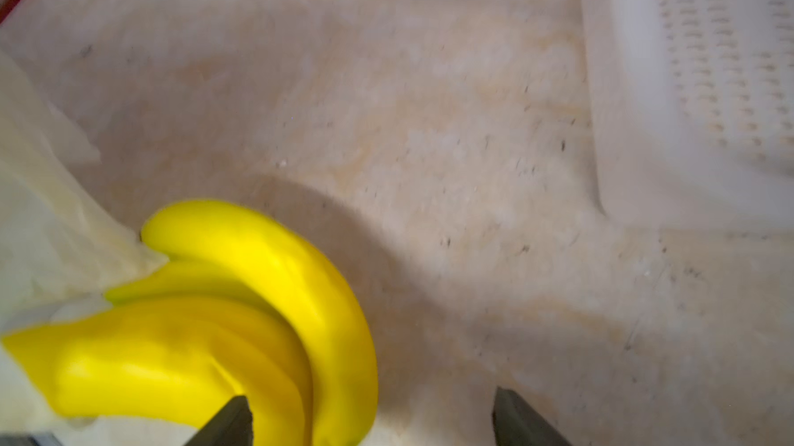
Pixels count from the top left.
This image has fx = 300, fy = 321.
1. From the tips of the fingers, how far forward along the approach axis is the banana at <217, 233>? [cm] Roughly is fine. Just the number.
8
2. wrist view, how much up or down to line the jaws with the banana at <217, 233>? [cm] Roughly is fine.
3 up
3. How far apart sideways are the gripper tips and the banana at <217, 233>, and in what direction? [cm] Roughly is fine.
8 left
